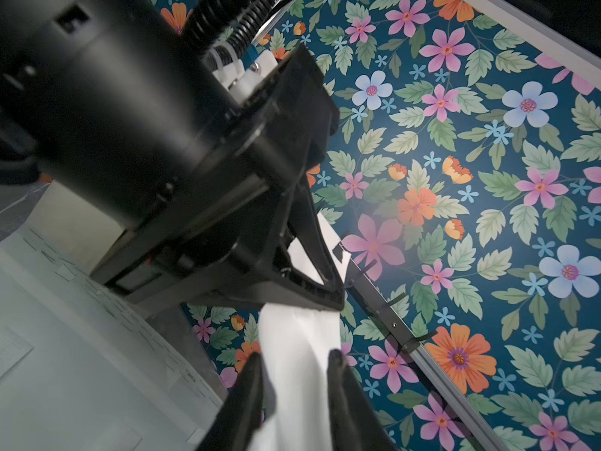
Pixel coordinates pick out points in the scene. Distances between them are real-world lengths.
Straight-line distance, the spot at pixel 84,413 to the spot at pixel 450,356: 0.550 metres.
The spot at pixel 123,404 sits 0.207 metres from the camera.
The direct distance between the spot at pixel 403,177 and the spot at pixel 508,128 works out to 0.204 metres.
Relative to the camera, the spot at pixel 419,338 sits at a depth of 0.494 metres.
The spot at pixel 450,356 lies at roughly 0.494 metres from the camera.
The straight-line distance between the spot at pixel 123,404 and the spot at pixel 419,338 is 0.473 metres.
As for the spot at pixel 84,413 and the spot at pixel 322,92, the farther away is the spot at pixel 84,413.
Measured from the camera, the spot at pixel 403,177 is 0.545 metres away.
